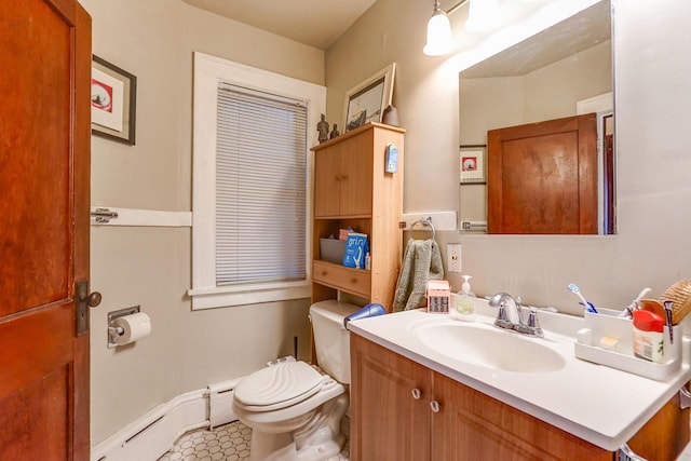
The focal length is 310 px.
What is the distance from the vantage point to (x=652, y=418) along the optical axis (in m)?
0.62

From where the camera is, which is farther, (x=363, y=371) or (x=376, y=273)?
(x=376, y=273)

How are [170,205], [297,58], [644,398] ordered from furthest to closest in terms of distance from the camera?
[297,58], [170,205], [644,398]

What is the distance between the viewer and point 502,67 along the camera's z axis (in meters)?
1.18

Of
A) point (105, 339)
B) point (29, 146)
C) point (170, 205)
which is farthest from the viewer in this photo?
point (170, 205)

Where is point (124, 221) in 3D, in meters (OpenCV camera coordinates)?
(-1.03, -0.04, 1.45)

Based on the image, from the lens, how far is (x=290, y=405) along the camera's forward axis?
4.48 ft

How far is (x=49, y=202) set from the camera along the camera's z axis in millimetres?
771

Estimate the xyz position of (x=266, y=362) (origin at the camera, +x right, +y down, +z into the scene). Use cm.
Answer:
(-53, 87, 207)

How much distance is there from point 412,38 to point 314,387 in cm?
177

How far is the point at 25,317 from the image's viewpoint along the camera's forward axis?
0.69 m

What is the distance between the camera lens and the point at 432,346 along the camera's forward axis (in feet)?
3.37

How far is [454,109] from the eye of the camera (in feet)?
4.44

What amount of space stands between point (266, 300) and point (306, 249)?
440 mm

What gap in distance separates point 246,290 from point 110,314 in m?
0.73

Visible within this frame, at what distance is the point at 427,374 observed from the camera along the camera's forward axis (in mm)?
824

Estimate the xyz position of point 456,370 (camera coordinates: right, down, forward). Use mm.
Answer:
(260, 329, 730)

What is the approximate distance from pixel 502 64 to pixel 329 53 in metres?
1.45

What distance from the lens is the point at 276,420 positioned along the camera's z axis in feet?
4.33

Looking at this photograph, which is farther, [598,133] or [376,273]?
[376,273]

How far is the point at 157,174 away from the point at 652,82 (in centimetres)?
199

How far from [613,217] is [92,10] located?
2087 mm
